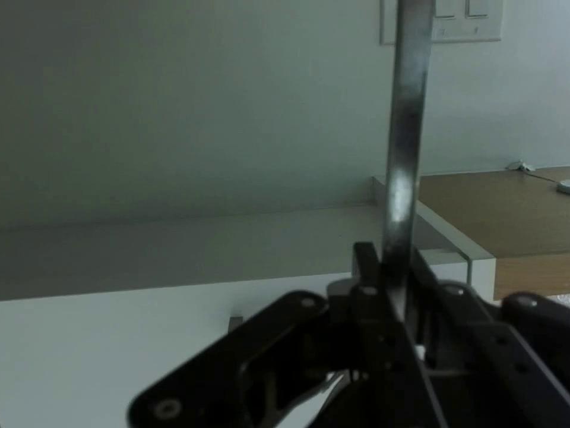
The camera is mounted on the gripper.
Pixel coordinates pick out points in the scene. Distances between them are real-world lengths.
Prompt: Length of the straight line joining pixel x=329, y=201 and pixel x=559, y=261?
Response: ~13.7 in

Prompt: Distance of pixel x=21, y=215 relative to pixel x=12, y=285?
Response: ~12.8 in

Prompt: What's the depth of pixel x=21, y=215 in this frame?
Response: ~24.3 in

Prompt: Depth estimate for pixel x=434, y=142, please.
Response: ~24.5 in

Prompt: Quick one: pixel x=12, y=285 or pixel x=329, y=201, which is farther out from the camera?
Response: pixel x=329, y=201

